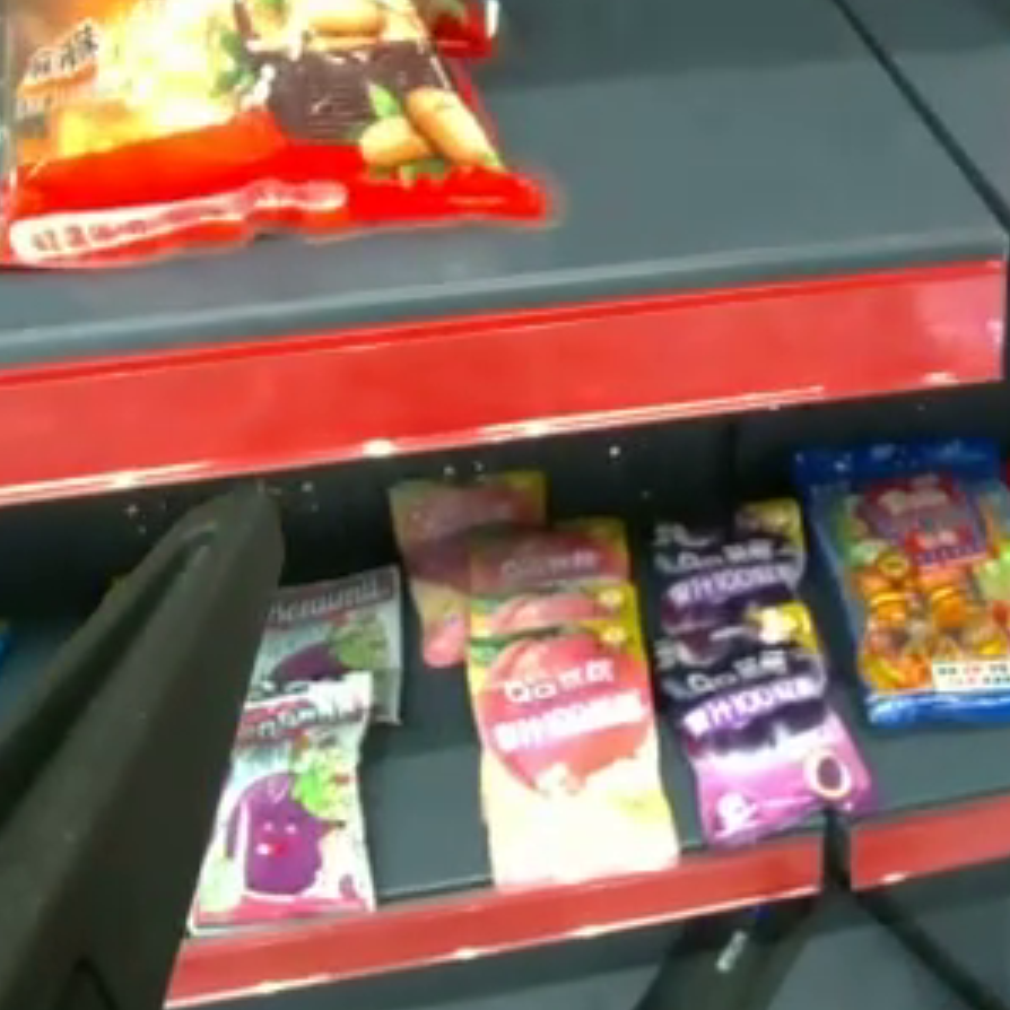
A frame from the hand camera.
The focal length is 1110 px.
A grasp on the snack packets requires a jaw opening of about 0.114 meters.
